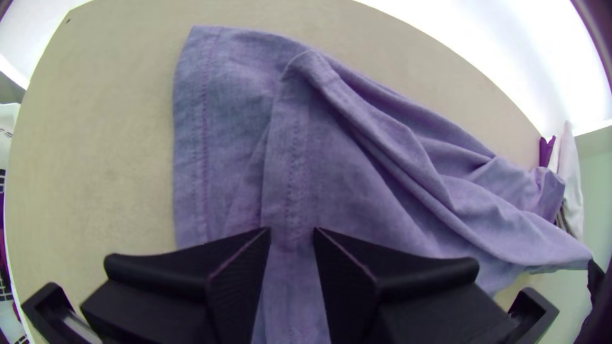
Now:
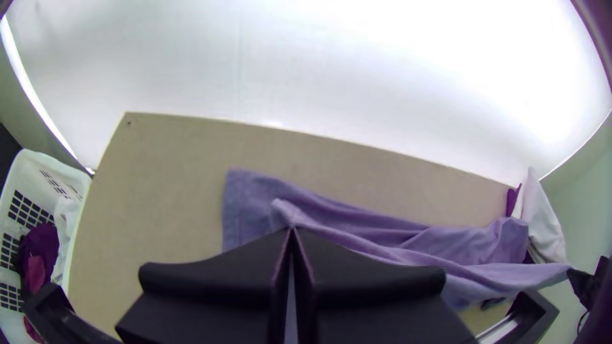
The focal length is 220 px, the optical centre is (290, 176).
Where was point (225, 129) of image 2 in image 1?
out of view
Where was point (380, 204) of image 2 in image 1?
[442, 106]
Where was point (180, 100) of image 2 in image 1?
out of view
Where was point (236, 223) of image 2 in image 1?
[197, 116]
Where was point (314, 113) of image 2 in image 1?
out of view
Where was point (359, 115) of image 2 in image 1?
out of view
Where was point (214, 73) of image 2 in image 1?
out of view
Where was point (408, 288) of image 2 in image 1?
on the gripper
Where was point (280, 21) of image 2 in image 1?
out of view
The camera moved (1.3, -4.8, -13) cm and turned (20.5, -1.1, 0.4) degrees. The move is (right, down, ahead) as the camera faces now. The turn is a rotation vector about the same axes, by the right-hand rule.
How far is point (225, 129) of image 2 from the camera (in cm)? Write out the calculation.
Match in image 1: out of view, so can't triangulate
Estimated depth ≈ 31.6 cm
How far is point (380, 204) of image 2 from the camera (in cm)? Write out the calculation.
Match in image 1: (442, 106)
Lens distortion: too large to triangulate
Estimated depth ≈ 30.3 cm
